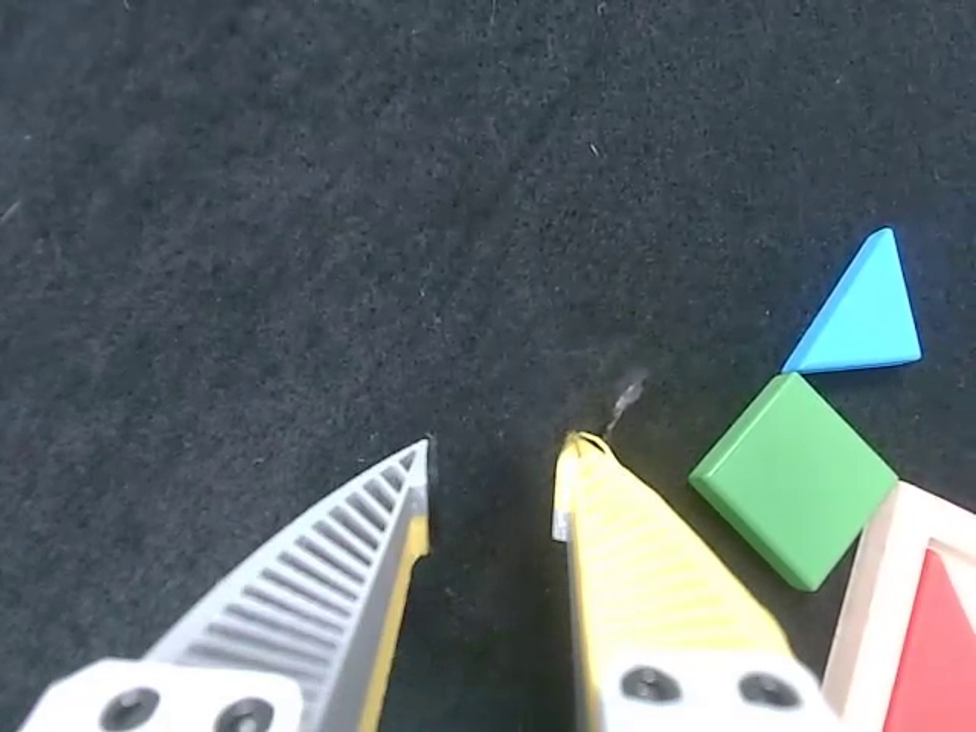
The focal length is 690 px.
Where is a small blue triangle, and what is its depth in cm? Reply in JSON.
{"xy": [862, 328], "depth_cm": 16.2}
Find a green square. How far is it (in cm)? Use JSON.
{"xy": [790, 476], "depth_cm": 15.2}
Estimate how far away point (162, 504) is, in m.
0.137
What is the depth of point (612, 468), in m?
0.124
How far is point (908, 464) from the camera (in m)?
0.166
